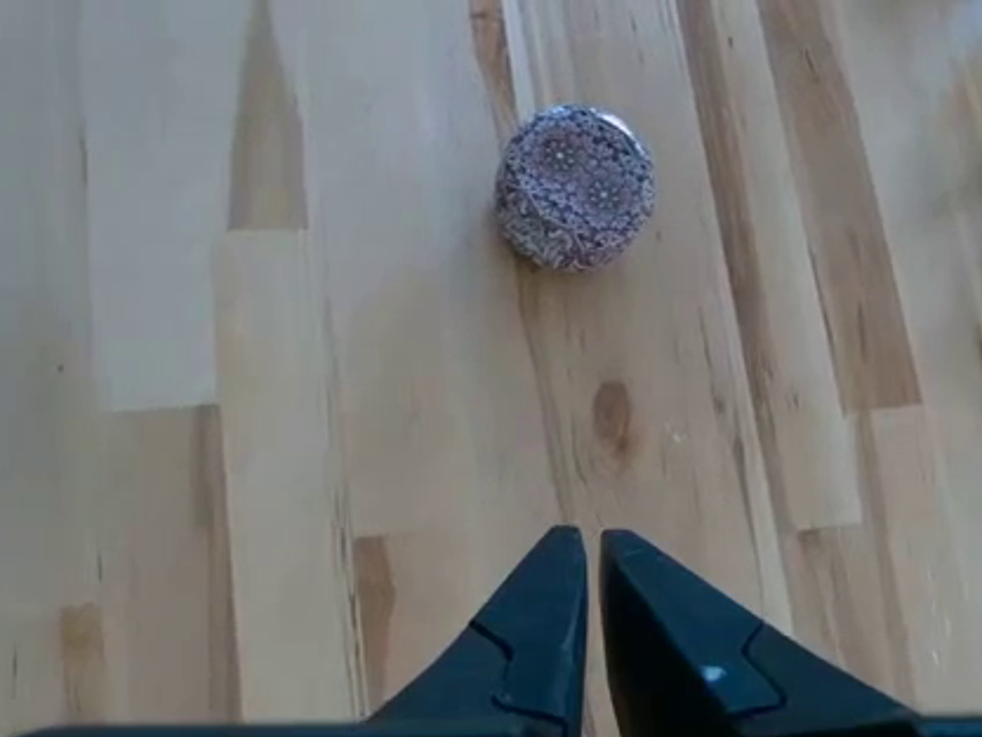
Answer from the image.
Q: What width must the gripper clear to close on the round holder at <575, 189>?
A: Looks like 0.062 meters.
